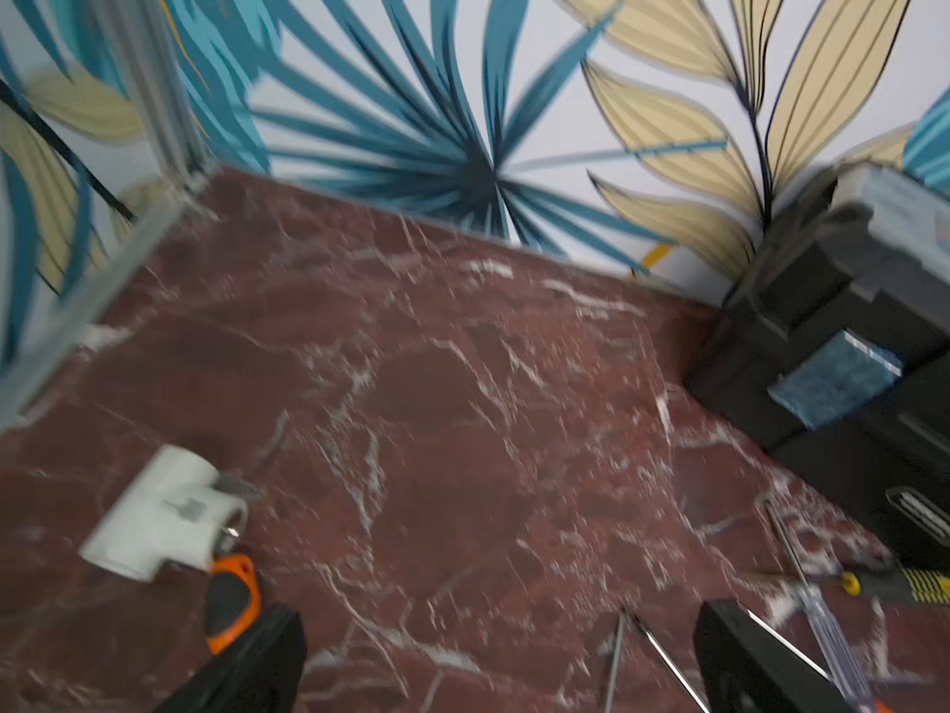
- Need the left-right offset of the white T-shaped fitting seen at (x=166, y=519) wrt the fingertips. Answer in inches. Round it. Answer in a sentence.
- To be in line with the white T-shaped fitting seen at (x=166, y=519), the fingertips should slide 7 inches left.
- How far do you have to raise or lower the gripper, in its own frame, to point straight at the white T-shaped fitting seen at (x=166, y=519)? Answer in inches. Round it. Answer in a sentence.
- For the arm to point straight at the white T-shaped fitting seen at (x=166, y=519), its up/down shift in gripper coordinates is 3 inches down.
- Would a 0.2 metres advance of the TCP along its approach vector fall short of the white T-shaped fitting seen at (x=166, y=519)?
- No.
